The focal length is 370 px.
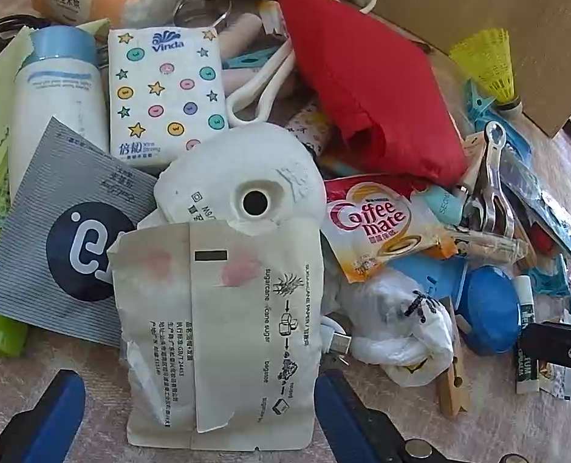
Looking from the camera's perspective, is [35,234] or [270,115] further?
[270,115]

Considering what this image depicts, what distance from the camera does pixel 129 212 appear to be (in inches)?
5.17

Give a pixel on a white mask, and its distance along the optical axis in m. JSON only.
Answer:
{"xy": [249, 184], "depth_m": 0.116}

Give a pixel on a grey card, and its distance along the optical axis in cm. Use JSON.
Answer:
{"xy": [61, 233], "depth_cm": 11.0}

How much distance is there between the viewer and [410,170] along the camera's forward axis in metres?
0.167

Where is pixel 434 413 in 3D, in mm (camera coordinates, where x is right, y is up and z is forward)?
(78, -85, 158)

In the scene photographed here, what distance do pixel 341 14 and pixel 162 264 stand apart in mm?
164

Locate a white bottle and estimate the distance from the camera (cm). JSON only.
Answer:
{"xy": [58, 105], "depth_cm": 13.1}

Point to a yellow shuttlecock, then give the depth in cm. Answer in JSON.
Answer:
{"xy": [489, 66], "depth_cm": 25.1}

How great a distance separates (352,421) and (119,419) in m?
0.094

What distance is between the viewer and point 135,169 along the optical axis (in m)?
0.135

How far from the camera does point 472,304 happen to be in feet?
0.575

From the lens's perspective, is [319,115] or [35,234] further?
[319,115]

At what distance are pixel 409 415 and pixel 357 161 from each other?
0.415ft

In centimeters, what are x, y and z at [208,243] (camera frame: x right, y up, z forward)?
(-2.3, -0.4, 11.0)

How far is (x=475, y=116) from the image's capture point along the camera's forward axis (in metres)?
0.258

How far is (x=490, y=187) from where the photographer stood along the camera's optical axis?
7.87 inches

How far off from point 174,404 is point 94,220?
0.071m

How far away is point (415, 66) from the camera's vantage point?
0.198m

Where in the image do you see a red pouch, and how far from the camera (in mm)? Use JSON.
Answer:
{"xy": [370, 93], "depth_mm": 163}

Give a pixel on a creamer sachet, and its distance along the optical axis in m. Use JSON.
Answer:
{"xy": [376, 227], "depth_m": 0.160}

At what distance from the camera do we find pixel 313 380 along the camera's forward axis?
0.425ft
